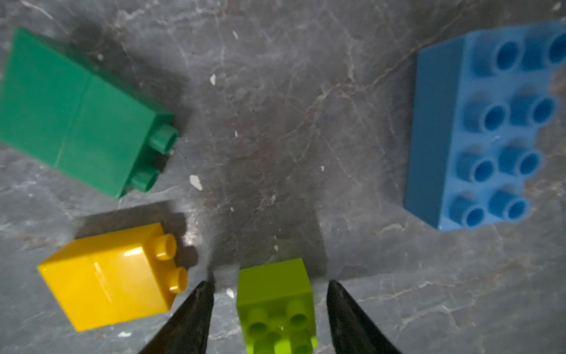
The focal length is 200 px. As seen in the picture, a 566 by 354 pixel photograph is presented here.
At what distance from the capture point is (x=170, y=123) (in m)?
0.074

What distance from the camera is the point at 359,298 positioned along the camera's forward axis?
0.109m

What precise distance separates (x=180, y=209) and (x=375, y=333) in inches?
3.26

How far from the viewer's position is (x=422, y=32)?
74 mm

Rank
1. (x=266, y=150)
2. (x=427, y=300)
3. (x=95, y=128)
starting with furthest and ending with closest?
1. (x=427, y=300)
2. (x=266, y=150)
3. (x=95, y=128)

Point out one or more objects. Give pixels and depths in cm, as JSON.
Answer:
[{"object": "green brick", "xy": [76, 113], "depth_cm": 5.9}, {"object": "lime brick", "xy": [276, 294], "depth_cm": 8.1}, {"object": "blue brick", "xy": [478, 129], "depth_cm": 6.2}, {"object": "yellow brick", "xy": [113, 275], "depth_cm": 7.5}]

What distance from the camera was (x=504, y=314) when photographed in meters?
0.122

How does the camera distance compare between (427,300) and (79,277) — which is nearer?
(79,277)

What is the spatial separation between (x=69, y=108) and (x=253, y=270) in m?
0.087

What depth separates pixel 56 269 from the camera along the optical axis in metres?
0.072

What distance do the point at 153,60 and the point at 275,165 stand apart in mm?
56

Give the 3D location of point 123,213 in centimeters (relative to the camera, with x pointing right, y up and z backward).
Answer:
(-6.3, -1.4, -8.4)

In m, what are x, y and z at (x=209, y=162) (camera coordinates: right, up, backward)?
(-0.026, 0.006, -0.081)

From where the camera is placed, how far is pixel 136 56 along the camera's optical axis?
6.8 cm

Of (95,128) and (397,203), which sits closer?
(95,128)

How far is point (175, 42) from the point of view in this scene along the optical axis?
0.068 metres

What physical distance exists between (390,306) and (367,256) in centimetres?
3.8

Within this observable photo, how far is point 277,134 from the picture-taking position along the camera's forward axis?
0.080m
